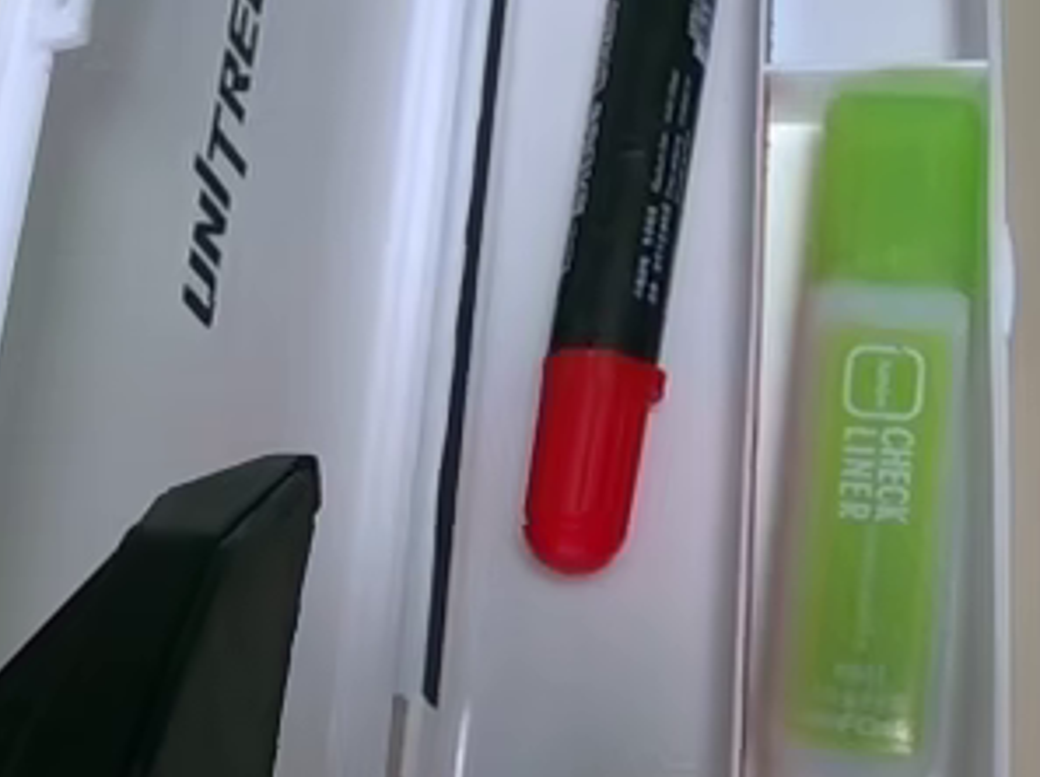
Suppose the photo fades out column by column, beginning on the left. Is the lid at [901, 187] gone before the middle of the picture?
no
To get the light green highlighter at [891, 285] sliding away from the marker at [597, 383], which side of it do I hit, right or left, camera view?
left
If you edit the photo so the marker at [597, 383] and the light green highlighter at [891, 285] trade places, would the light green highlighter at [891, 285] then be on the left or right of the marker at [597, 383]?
left
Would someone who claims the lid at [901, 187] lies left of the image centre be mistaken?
yes
